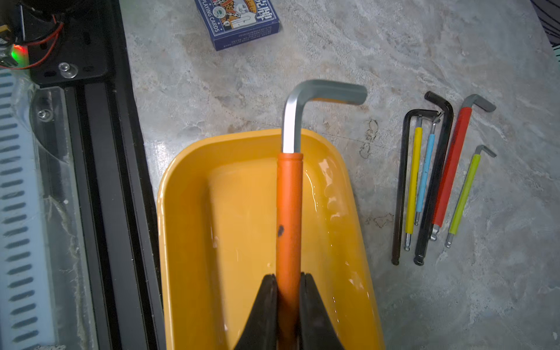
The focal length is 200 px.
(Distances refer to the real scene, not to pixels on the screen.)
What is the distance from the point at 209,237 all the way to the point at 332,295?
146mm

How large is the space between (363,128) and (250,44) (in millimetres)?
184

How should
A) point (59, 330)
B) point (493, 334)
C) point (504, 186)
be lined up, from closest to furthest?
point (59, 330) < point (493, 334) < point (504, 186)

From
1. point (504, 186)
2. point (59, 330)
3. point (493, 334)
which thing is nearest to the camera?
point (59, 330)

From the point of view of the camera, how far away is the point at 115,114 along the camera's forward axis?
0.222m

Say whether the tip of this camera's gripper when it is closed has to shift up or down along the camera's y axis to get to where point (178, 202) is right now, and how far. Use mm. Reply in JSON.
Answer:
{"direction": "up", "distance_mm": 25}

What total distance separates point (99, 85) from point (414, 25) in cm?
44.4

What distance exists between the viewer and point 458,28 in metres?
0.327

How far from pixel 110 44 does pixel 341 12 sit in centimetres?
30.6

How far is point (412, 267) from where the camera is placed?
250 mm

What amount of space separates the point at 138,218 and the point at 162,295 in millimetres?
78

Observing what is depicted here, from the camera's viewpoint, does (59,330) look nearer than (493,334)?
Yes

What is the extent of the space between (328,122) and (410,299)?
0.758ft

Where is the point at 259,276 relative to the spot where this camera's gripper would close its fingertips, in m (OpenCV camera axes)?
(-0.026, 0.053, 0.118)

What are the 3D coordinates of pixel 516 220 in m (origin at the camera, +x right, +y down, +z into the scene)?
(0.343, 0.065, 0.288)

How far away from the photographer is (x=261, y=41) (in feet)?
0.866

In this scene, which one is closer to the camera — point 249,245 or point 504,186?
point 249,245

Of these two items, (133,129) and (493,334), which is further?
(493,334)

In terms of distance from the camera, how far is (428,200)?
10.40 inches

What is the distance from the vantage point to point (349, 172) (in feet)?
0.838

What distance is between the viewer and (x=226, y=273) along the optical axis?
20.8 cm

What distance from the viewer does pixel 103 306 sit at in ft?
0.628

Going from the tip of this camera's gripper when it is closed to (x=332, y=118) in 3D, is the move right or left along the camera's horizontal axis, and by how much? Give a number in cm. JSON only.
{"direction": "right", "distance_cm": 6.5}

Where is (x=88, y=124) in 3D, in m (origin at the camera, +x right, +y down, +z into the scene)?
(-0.214, -0.050, 0.215)

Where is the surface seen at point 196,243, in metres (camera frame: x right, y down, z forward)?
(-0.087, 0.066, 0.196)

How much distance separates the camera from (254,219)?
0.729 ft

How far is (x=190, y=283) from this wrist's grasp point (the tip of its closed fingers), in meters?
0.126
